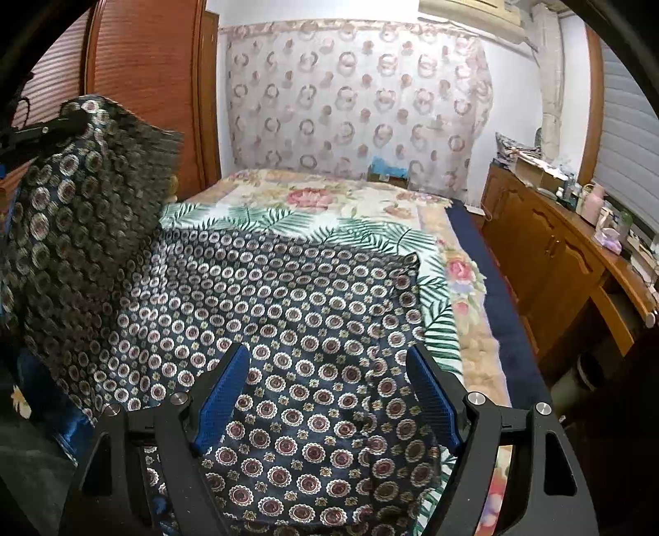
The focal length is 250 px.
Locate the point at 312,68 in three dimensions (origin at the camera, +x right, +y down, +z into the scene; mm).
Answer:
(-99, -1708, 1520)

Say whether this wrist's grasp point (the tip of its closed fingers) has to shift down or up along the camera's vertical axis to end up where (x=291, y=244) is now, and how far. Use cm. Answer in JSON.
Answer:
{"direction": "up", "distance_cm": 8.3}

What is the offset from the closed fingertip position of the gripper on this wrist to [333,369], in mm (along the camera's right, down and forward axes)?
(6, 34, 71)

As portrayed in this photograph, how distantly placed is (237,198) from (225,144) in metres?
1.360

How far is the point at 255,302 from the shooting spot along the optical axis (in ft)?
0.838

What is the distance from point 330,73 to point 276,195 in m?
1.284

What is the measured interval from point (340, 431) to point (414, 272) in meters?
0.178

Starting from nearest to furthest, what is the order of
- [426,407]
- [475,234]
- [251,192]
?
[426,407]
[475,234]
[251,192]

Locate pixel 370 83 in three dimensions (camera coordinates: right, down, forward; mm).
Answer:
(352, -1545, 1533)

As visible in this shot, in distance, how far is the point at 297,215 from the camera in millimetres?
430

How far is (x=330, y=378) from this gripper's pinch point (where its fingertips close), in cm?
7.6

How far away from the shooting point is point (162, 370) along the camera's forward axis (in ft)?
0.617

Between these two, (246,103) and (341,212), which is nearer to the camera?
(341,212)

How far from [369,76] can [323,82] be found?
1.212 ft

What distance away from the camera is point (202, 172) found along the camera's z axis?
1280 mm

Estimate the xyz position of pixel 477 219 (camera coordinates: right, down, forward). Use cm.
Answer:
(128.3, -53.2, 184.4)

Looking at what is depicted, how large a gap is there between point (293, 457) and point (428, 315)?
6.94 inches

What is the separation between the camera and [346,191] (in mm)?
1296

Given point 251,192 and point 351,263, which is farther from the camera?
point 251,192

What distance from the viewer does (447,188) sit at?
1867 millimetres

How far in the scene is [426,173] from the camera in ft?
6.085

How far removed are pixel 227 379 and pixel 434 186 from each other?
2197mm

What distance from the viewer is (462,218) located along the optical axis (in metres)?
1.148

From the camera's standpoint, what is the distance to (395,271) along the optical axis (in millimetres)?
272

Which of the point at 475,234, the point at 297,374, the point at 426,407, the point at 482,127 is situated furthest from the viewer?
the point at 482,127

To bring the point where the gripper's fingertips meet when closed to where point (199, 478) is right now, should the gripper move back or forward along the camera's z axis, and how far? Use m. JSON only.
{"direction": "back", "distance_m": 0.087}
